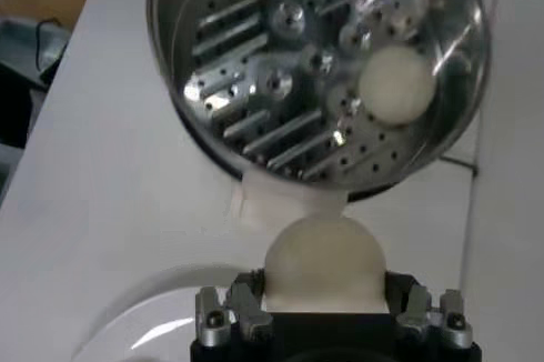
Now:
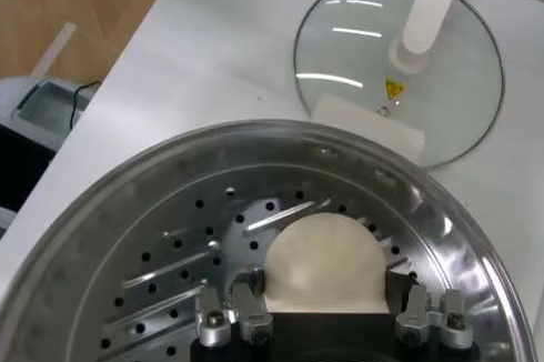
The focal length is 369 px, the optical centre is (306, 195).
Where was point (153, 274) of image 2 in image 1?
[219, 13]
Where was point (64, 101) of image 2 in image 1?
[21, 42]
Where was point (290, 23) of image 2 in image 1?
out of view
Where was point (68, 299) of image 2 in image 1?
[168, 18]
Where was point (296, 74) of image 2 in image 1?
out of view
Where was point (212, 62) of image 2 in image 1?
out of view
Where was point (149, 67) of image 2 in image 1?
out of view
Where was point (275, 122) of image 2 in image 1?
out of view
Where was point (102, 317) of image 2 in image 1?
[190, 41]
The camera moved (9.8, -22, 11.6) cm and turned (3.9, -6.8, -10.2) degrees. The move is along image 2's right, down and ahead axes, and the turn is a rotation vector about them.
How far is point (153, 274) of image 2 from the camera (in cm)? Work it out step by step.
Same point in image 1: (219, 13)
Lens distortion: small
Corrected for the turn = (219, 13) rotated by (-3.9, 6.8, 10.2) degrees = (296, 38)
Parallax in y = 38 - 274 = -236 px
Pixels from centre = 38 - 195 = -157 px
Depth = (focal length × move down - pixels from centre × move ahead) / parallax = (369 × (-22) - (-157) × 11.6) / (-236) = (-8118 - (-1821.2)) / (-236) = -6296.8 / (-236) = 26.7 cm
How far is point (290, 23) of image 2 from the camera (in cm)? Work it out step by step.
Same point in image 1: out of view, so can't triangulate
Estimated depth ≈ 49.3 cm
